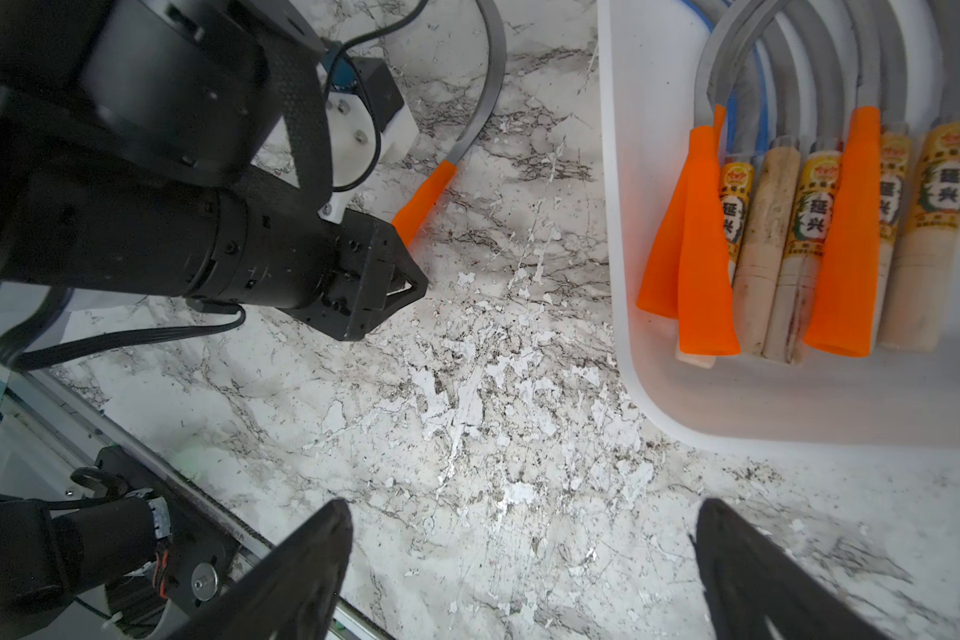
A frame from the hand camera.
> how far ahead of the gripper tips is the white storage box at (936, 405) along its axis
10.5 cm
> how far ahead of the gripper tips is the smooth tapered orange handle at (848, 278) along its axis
12.9 cm
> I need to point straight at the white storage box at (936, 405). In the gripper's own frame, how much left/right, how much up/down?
24.5 cm right and 4.8 cm down
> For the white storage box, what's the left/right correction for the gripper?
24.5 cm right
